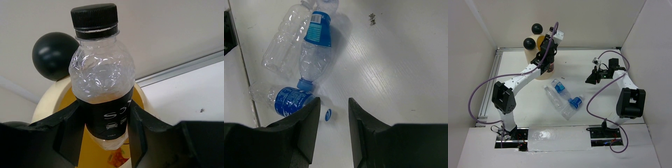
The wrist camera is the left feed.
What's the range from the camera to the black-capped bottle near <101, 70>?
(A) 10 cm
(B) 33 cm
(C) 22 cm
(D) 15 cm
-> (A)
